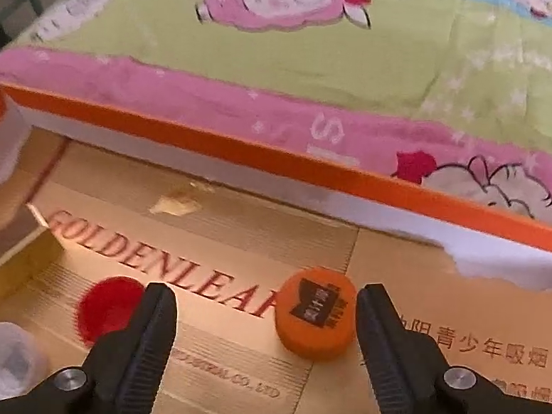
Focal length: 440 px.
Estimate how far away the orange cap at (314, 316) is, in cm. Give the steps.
True size ≈ 3.2 cm
Edge pixels: (314, 360), (315, 267)
Size in pixels = sqrt((315 - 314)^2 + (360 - 267)^2) = 93 px
Distance = focal length * true size / size in pixels = 440 * 3.2 / 93 = 15.1 cm
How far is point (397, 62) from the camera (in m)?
0.226
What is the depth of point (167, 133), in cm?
17.1
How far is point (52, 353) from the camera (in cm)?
14.5
